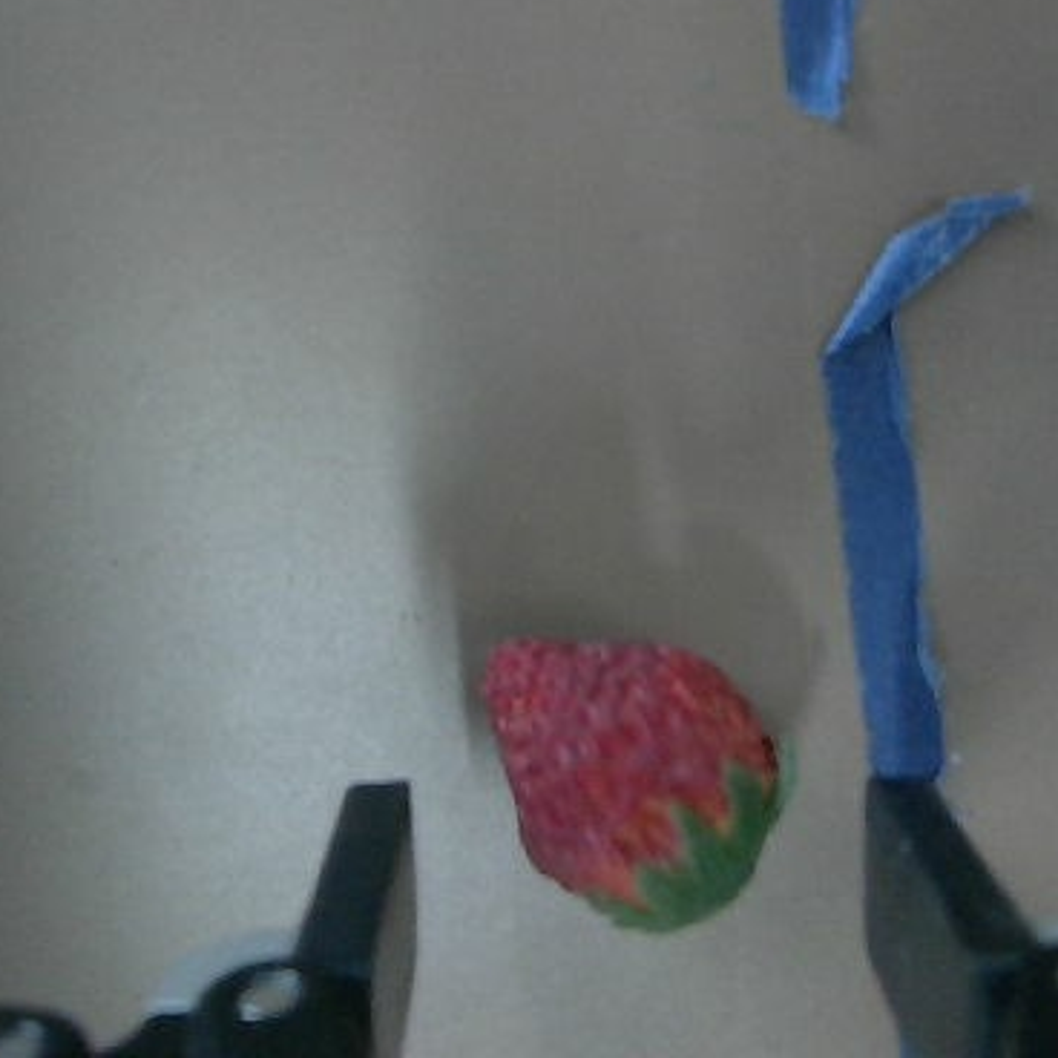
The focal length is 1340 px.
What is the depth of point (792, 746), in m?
0.17
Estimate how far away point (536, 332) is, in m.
0.17
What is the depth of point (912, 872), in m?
0.14
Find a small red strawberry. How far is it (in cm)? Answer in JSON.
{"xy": [642, 769], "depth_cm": 15.0}
